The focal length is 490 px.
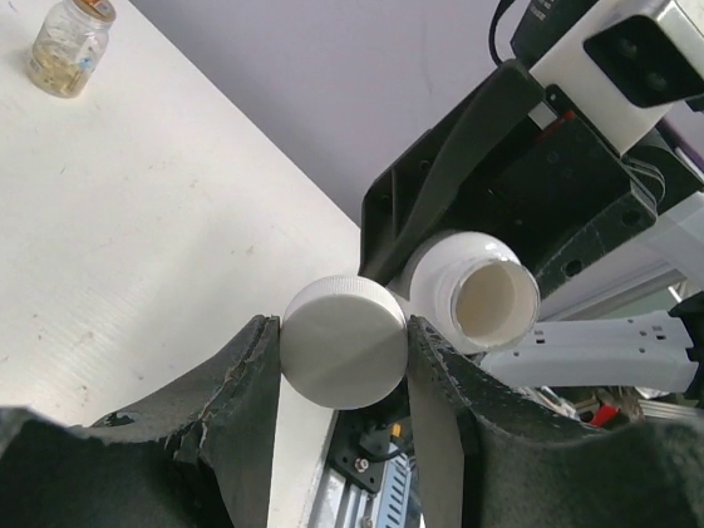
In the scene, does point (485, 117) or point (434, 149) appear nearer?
point (485, 117)

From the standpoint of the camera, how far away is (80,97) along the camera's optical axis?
1.570ft

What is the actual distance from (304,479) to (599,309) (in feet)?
1.82

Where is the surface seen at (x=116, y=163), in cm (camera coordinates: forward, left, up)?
(46.9, 22.8, 9.7)

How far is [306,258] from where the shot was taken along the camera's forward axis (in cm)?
61.0

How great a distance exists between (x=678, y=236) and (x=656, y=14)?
22.2 cm

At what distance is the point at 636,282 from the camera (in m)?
0.74

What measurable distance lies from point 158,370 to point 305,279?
22.7 cm

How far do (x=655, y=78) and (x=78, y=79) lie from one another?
1.535ft

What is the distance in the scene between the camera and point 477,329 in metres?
0.18

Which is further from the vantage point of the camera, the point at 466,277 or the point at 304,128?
the point at 304,128

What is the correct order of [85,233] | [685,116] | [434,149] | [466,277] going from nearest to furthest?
[466,277] < [434,149] < [85,233] < [685,116]

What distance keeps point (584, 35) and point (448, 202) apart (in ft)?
0.29

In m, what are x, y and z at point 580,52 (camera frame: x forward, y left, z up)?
(0.212, -0.098, 0.091)

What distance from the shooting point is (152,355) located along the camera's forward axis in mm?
401

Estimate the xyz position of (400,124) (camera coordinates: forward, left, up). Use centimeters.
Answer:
(68.0, -6.7, 19.2)

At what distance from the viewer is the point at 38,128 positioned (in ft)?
1.40

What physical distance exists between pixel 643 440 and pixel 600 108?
8.85 inches

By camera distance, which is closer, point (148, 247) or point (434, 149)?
point (434, 149)

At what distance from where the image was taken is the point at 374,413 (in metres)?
0.54

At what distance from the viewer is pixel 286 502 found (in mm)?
86

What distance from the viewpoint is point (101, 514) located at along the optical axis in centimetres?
3.0

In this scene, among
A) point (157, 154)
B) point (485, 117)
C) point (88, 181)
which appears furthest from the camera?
point (157, 154)
